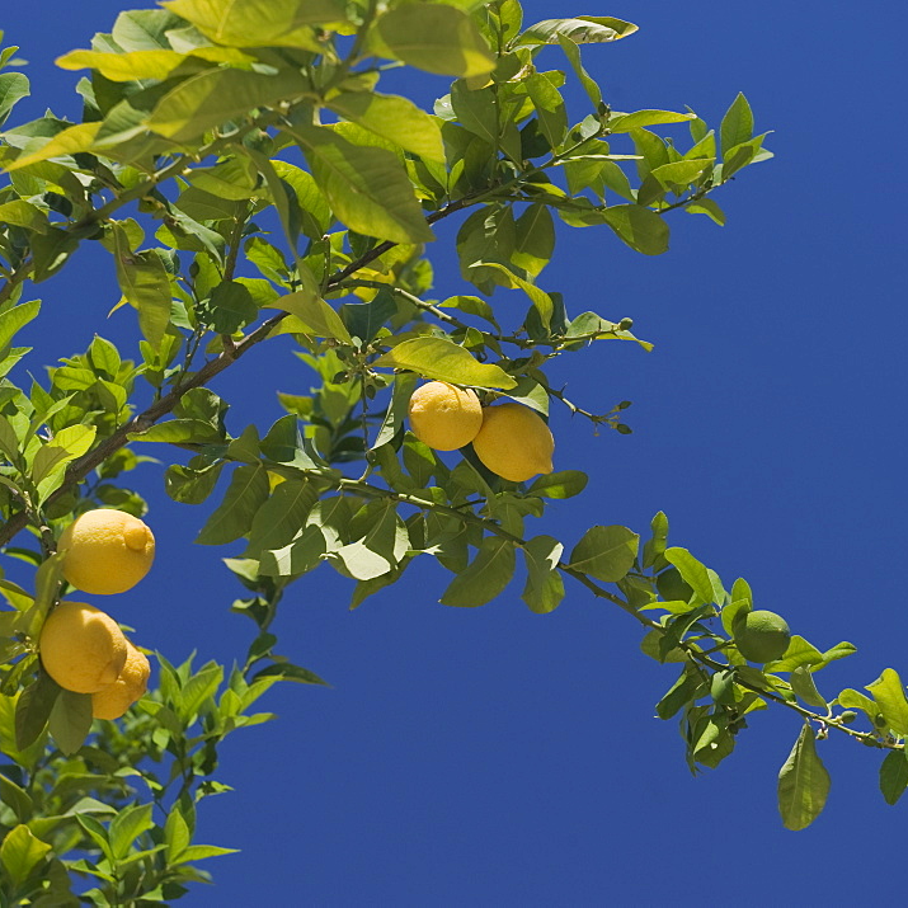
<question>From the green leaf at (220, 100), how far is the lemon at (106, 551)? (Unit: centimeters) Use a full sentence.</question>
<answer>Taking depth into account, the green leaf at (220, 100) and the lemon at (106, 551) are 48.8 cm apart.</answer>
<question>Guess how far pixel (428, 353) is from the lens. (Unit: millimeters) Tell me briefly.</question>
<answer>Pixel (428, 353) is at a depth of 1406 mm.</answer>
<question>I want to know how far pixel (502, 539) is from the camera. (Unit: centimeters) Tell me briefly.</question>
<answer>The distance from the camera to pixel (502, 539) is 168.9 cm.</answer>
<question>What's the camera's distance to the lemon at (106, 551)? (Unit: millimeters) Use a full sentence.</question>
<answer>Relative to the camera, the lemon at (106, 551) sits at a depth of 1473 mm.</answer>
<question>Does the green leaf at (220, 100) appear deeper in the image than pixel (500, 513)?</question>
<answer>Nope</answer>
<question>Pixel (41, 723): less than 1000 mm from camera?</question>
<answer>Nope</answer>
